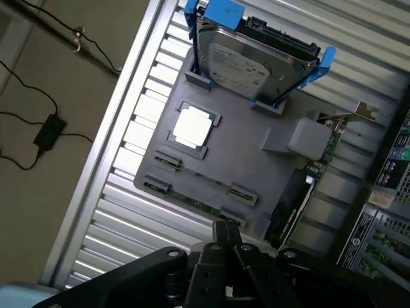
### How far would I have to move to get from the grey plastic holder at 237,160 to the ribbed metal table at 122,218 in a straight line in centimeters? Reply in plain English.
The actual distance between the grey plastic holder at 237,160 and the ribbed metal table at 122,218 is close to 18 cm.

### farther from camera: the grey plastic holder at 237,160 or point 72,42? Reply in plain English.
Out of the grey plastic holder at 237,160 and point 72,42, the one further from the camera is point 72,42.

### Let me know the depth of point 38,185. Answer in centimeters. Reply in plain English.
Point 38,185 sits 126 cm from the camera.

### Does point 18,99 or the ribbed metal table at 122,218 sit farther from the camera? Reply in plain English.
Between point 18,99 and the ribbed metal table at 122,218, the one lying at greater depth is point 18,99.

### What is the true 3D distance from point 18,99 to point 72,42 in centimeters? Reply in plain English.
The segment joining point 18,99 and point 72,42 has a length of 99 cm.

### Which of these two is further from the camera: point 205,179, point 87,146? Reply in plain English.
Measured from the camera, the farther of point 205,179 and point 87,146 is point 87,146.

